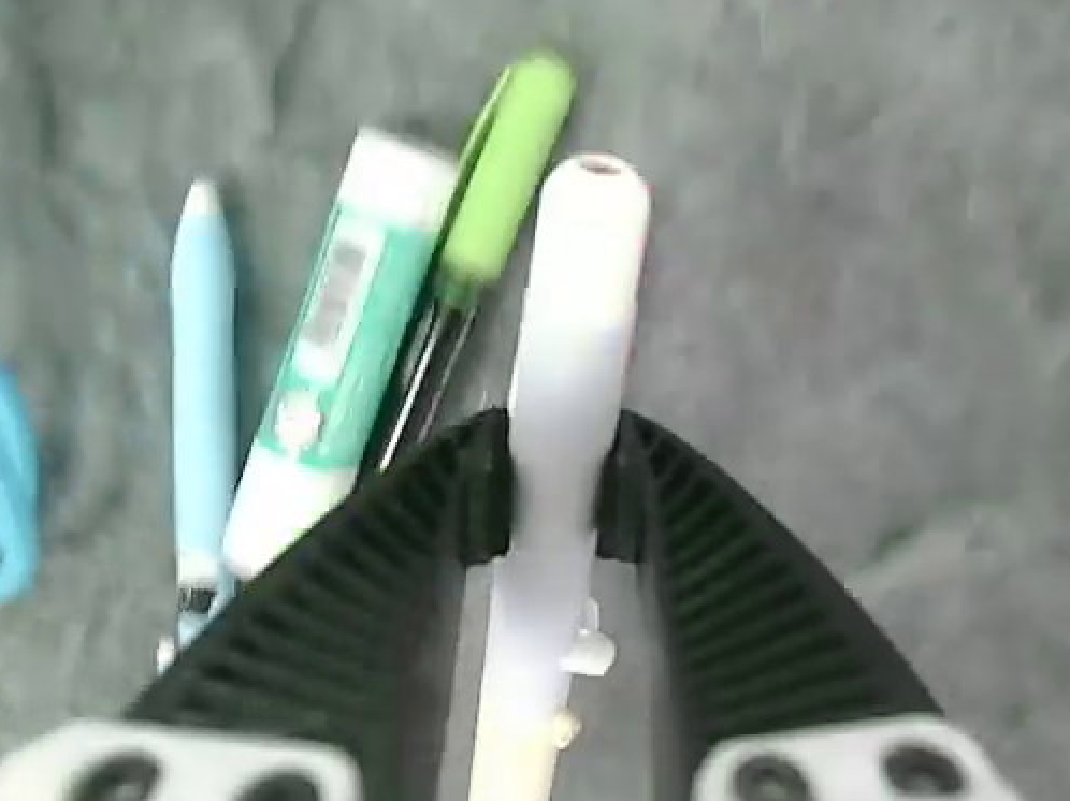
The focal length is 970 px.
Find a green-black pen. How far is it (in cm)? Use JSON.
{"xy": [514, 132], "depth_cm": 17.7}
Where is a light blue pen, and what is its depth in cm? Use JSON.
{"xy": [200, 267], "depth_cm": 17.8}
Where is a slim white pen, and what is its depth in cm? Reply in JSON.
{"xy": [596, 200], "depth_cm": 11.3}
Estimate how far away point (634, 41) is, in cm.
18.6
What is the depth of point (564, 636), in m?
0.142
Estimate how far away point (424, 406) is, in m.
0.184
